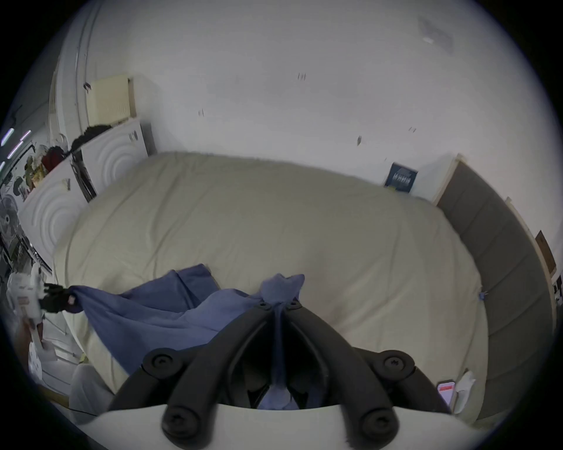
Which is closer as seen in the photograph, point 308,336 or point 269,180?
point 308,336

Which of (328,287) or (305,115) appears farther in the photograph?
(305,115)

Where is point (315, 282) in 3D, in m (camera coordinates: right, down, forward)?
(0.079, 0.133, 0.367)

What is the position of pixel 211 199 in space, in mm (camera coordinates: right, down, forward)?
(-260, -97, 575)

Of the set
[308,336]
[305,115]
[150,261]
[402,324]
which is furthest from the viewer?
[305,115]

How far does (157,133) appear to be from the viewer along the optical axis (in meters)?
1.020

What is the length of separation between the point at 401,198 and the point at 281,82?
2.793ft

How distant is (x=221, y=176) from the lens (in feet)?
2.325

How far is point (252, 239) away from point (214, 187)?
0.328m

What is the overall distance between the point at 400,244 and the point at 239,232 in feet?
1.684

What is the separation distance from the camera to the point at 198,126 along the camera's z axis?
3.014ft

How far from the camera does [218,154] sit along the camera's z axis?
1027 millimetres

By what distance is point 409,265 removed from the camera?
0.393 metres

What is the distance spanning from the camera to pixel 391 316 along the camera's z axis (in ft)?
0.974

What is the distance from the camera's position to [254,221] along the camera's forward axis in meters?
0.501

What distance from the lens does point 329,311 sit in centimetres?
31.7

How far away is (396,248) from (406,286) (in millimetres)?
132

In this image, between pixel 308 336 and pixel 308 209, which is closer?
pixel 308 336

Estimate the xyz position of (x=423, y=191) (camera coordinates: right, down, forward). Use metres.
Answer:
(0.868, -0.209, 0.765)

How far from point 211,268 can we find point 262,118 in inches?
32.50

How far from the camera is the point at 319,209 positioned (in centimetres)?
56.6

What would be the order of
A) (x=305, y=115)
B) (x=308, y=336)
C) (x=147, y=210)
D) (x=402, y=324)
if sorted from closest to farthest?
(x=308, y=336)
(x=402, y=324)
(x=147, y=210)
(x=305, y=115)

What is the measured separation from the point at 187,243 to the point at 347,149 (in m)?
0.857
